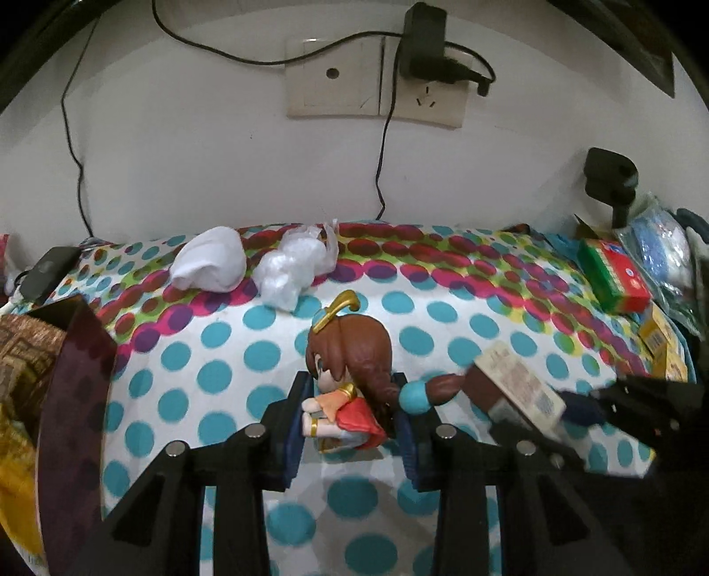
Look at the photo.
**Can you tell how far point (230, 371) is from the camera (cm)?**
Approximately 15.7 cm.

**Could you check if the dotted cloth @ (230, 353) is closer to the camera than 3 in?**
no

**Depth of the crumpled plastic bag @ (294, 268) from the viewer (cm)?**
It's about 18.5 cm away.

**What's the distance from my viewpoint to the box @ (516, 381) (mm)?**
Looks like 124 mm.

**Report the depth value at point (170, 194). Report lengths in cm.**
23.8 cm, roughly.

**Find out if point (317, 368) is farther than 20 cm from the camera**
no

